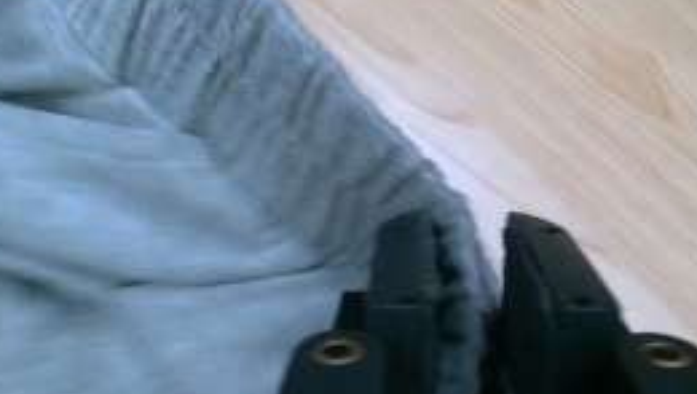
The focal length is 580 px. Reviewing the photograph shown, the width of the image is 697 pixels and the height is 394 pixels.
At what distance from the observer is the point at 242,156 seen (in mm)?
178

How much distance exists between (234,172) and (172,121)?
0.026 metres

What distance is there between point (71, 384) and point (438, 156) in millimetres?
132

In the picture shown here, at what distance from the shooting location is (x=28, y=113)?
0.190m

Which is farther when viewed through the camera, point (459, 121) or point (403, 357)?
point (459, 121)

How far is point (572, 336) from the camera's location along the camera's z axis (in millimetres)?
73

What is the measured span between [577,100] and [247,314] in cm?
14.2

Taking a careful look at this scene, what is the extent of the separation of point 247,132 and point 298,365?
11.5 cm

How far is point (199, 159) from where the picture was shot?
184 millimetres

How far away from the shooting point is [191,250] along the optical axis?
0.583ft

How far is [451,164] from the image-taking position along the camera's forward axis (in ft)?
0.664

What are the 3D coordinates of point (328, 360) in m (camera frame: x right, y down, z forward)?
(-0.002, 0.020, 0.070)

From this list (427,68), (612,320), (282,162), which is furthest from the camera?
(427,68)

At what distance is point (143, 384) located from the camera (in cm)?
16.6

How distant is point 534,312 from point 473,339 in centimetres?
2.9

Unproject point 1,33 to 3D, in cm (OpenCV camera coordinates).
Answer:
(-10.3, -4.8, 19.2)

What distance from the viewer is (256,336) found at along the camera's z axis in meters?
0.169

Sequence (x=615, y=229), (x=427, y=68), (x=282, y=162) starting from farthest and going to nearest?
(x=427, y=68) → (x=615, y=229) → (x=282, y=162)

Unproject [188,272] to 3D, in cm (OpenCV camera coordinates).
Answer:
(-4.6, 2.2, 17.6)

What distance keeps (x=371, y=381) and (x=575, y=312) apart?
0.029m

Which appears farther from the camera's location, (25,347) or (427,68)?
(427,68)

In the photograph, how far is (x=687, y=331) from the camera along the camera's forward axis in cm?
17.8

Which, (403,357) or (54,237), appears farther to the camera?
(54,237)
